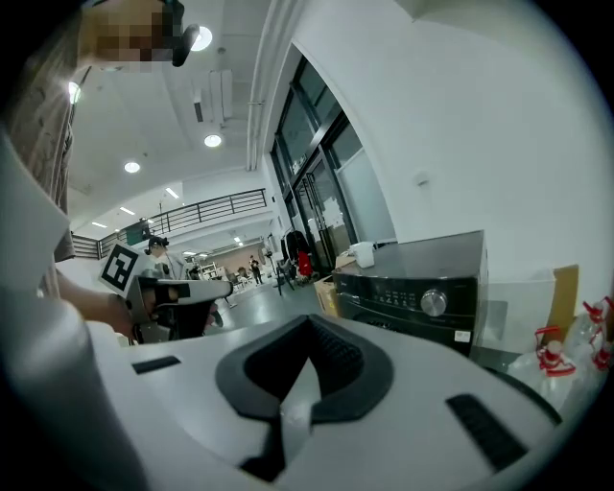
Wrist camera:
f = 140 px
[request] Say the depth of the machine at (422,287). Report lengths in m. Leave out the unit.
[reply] 0.296
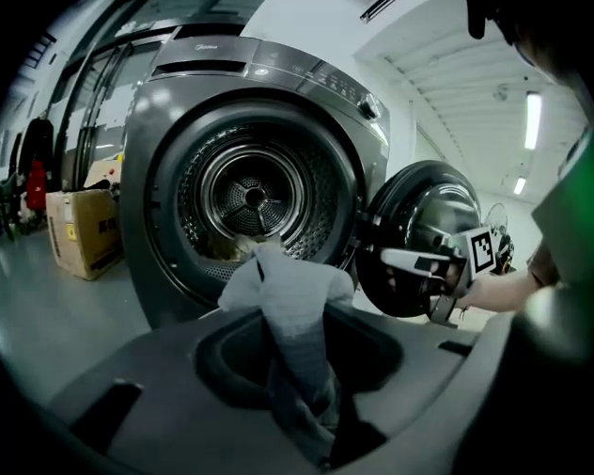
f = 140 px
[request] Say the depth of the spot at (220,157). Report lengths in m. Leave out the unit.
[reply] 0.542
